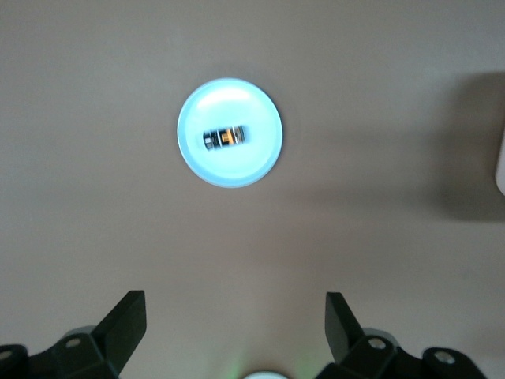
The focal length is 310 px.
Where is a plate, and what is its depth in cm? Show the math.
Position in the image: (230, 168)
Opposite edges: (230, 78), (230, 187)
Size in the image = 187 − 78 = 109 px
True size ≈ 18.9 cm
Distance from the camera = focal length × true size / size in the image = 310 × 18.9 / 109 = 53.8 cm
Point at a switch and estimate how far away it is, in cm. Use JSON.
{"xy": [226, 137], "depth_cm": 51.9}
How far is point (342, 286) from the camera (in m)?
0.618
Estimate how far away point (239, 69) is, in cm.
52.1
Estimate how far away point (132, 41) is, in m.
0.522
